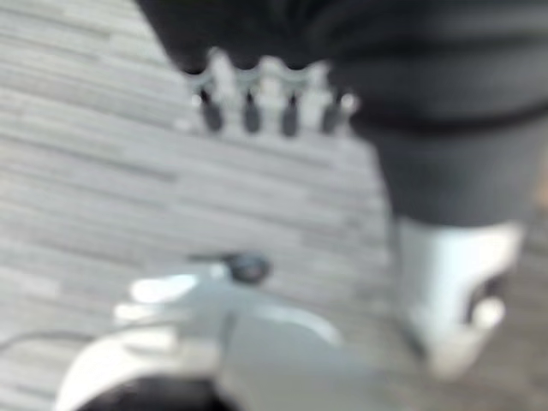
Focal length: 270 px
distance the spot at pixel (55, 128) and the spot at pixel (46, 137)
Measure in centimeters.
2.4
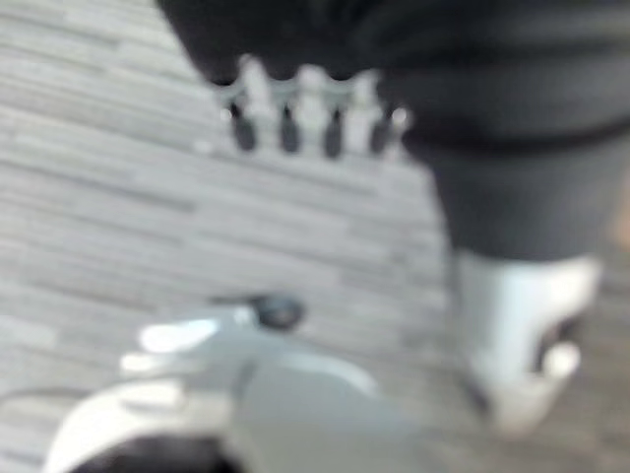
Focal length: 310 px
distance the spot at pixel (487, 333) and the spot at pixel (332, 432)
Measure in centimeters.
7.8
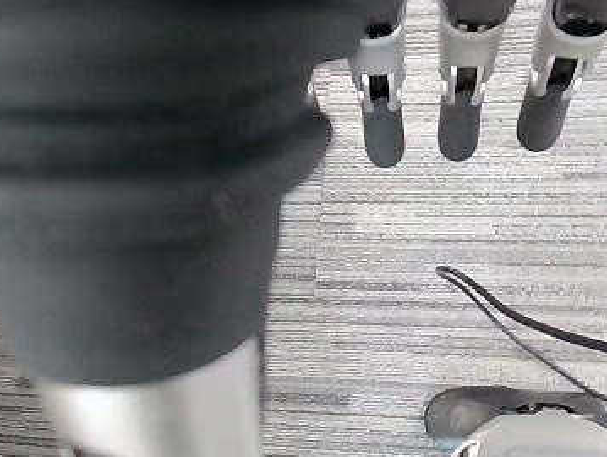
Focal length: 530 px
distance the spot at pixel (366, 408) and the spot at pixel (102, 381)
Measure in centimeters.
56.6
